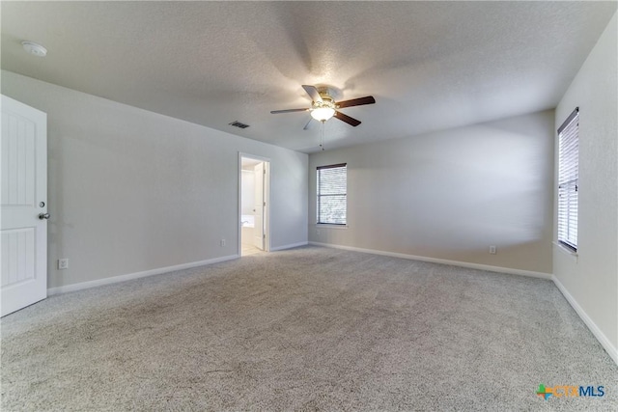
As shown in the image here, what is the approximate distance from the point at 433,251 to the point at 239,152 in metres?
4.13

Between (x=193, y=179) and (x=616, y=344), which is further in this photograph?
(x=193, y=179)

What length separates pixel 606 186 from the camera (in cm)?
185

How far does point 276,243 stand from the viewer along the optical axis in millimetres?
5672

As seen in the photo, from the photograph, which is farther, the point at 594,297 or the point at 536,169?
the point at 536,169

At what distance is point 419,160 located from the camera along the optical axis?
465 centimetres

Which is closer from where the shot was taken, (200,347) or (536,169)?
(200,347)

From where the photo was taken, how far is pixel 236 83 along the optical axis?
269cm

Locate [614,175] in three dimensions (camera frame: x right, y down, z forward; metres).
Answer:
(2.18, -0.22, 1.73)

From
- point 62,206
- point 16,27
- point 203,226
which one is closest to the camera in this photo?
point 16,27

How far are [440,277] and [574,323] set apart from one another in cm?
144

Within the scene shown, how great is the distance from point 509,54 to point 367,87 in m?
1.26

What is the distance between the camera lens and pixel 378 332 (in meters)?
2.03

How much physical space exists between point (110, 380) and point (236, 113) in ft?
10.5

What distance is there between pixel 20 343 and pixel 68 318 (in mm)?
410

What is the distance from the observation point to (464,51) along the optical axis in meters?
2.10

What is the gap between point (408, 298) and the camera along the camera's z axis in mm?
2746

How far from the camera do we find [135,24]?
6.00 feet

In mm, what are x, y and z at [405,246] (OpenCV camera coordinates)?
(1910, 806, 4828)

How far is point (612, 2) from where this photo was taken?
161 cm

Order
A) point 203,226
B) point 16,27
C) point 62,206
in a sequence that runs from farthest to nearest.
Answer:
point 203,226 > point 62,206 > point 16,27

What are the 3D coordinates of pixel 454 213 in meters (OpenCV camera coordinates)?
(2.56, 0.14, 4.29)

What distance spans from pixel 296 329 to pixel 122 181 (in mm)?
3085
